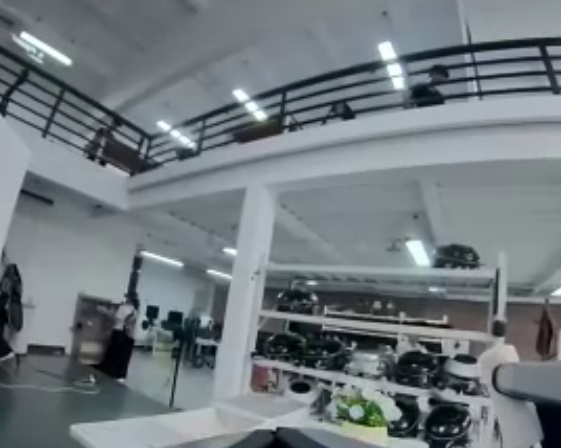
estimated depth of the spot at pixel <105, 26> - 561 centimeters
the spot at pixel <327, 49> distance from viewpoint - 602 centimeters
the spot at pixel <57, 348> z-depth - 436 centimeters
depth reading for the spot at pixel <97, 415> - 231 centimeters
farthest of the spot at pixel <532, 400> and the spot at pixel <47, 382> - The spot at pixel <47, 382>
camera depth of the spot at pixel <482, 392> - 177 centimeters
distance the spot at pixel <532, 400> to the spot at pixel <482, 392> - 225 centimeters
